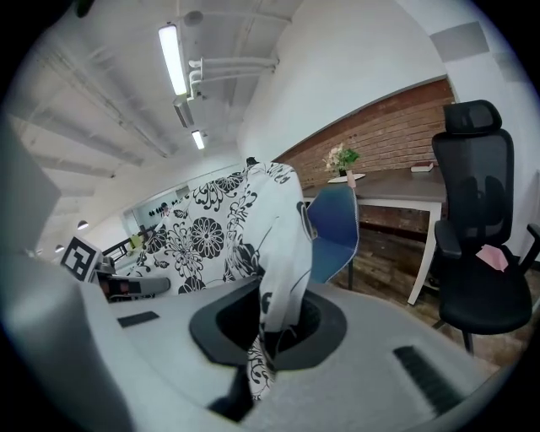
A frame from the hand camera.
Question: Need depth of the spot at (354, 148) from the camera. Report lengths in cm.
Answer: 125.6

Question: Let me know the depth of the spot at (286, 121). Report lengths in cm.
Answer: 191.2

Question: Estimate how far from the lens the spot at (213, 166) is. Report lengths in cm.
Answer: 472.3

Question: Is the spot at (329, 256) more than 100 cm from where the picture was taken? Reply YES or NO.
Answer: NO

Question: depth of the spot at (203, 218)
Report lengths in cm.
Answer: 19.0

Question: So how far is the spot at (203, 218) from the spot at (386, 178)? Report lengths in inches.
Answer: 46.2

